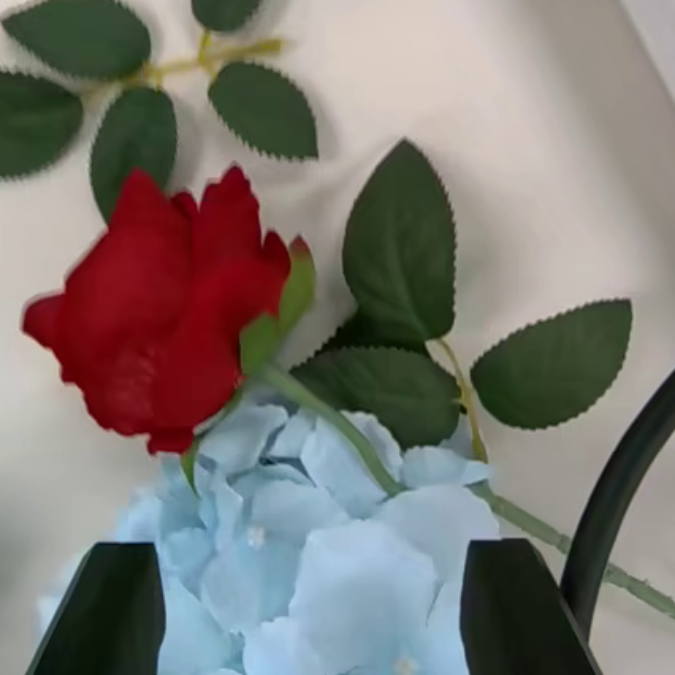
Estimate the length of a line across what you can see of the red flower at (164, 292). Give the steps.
Physical span ≈ 4.8 cm
Endpoints: (99, 242), (238, 350)
Span in pixels = √((238 - 99)² + (350 - 242)²) = 176 px
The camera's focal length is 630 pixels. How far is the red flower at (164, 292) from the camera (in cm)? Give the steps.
Distance = focal length · physical span / span in pixels = 630 · 4.8 / 176 = 17.2 cm
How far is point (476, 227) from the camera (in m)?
0.226
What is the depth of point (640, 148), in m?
0.219
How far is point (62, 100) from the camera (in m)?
0.224
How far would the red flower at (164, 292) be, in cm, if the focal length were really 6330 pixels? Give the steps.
Distance = focal length · physical span / span in pixels = 6330 · 4.8 / 176 = 172.6 cm
